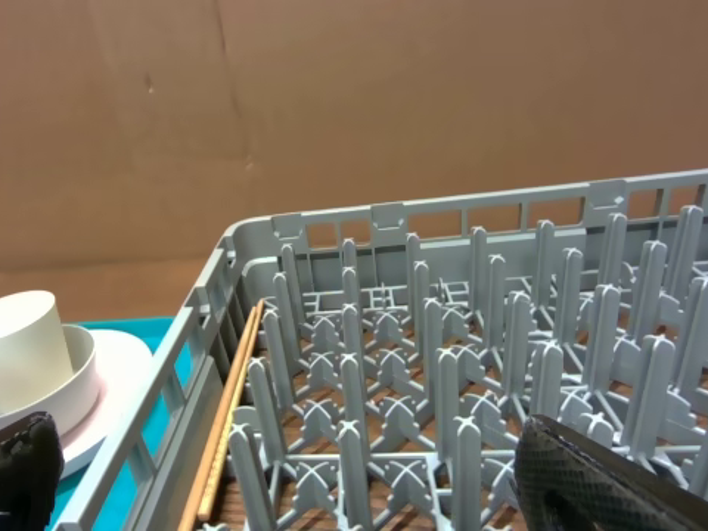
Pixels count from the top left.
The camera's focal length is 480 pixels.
Would a rightward sideways sweep of the gripper, in the camera's view, be the direction that could clip the cup seen at (x=12, y=347)? No.
If the bowl seen at (x=61, y=398) were pushed sideways toward the image's nearest edge, would it go left or right? Left.
